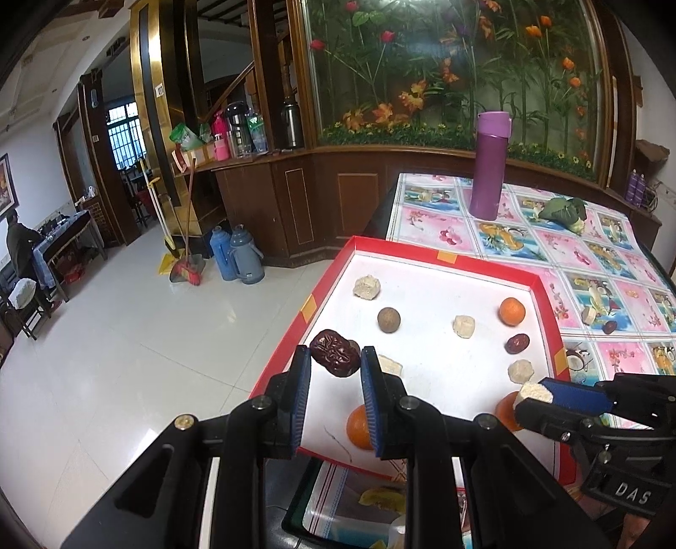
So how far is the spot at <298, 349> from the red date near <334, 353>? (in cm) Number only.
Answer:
1.7
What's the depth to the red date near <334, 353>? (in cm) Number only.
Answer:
11.8
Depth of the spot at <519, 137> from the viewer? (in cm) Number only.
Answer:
97.0
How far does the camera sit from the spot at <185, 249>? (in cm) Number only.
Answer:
184.8
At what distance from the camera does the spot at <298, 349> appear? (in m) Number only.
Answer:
0.115
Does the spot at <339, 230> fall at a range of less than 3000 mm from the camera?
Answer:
Yes.
